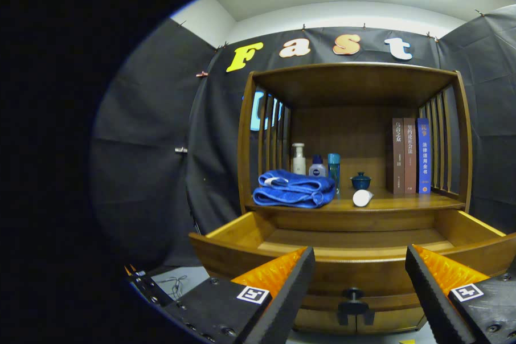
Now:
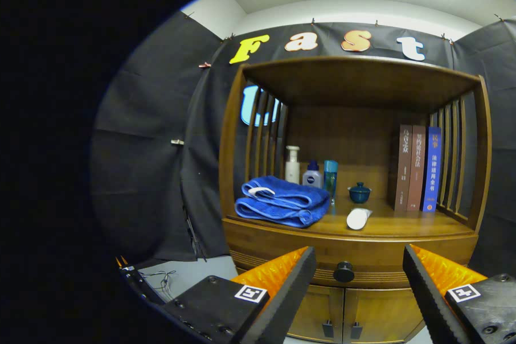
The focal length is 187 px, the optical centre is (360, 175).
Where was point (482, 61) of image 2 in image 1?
[466, 56]
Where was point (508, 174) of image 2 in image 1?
[498, 159]
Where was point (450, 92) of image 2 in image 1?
[434, 87]
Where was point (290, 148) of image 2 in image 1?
[296, 145]
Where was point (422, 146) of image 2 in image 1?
[413, 135]
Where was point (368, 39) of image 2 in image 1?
[357, 42]
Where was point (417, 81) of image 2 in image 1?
[404, 79]
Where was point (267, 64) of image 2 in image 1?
[273, 71]
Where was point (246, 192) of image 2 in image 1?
[262, 182]
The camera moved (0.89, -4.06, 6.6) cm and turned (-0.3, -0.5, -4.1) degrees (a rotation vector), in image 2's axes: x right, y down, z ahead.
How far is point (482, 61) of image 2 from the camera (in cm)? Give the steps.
In image 1: (466, 56)
Lens distortion: too large to triangulate
Depth ≈ 78.2 cm
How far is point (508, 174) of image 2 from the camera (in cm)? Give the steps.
In image 1: (498, 159)
Lens distortion: too large to triangulate
Depth ≈ 68.8 cm
